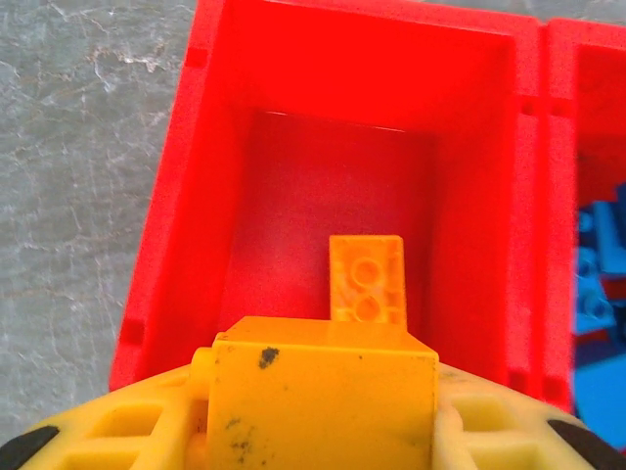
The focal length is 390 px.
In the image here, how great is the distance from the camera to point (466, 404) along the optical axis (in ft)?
0.222

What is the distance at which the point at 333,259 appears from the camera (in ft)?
0.549

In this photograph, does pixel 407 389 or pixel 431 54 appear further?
pixel 431 54

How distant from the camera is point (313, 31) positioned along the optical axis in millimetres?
140

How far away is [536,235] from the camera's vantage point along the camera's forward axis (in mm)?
118

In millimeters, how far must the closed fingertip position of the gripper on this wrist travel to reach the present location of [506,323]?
61

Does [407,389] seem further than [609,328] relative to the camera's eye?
No

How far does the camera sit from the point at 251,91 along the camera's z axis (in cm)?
18.2

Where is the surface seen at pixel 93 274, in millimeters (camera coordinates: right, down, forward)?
(-107, 19, 191)

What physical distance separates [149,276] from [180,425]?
5.9 cm

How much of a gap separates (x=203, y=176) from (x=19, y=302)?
12.9cm

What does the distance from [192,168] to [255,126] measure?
87 mm

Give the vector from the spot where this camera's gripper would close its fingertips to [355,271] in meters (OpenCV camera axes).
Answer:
(0.019, -0.019, 0.074)

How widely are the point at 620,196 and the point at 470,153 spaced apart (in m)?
0.067

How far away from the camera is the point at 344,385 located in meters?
0.063

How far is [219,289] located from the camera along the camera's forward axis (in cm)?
17.8

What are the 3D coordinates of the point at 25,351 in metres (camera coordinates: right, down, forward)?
(-0.136, 0.055, 0.183)

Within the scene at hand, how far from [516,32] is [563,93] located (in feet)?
0.087

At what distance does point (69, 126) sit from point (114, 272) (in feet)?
0.275

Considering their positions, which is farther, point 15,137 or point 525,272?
point 15,137

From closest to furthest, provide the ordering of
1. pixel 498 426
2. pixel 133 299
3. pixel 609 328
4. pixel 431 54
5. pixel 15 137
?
1. pixel 498 426
2. pixel 133 299
3. pixel 431 54
4. pixel 609 328
5. pixel 15 137

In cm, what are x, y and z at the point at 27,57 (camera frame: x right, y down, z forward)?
(-15.5, -9.9, 21.1)

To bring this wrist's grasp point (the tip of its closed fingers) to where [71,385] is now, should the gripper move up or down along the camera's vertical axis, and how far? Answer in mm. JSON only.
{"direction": "down", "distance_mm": 36}

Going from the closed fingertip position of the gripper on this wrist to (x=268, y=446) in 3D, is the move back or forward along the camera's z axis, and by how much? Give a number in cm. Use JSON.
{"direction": "back", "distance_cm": 3.2}

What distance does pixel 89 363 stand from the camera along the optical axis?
0.183m

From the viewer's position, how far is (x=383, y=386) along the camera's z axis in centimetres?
6.3

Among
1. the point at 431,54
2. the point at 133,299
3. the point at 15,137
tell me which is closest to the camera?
the point at 133,299
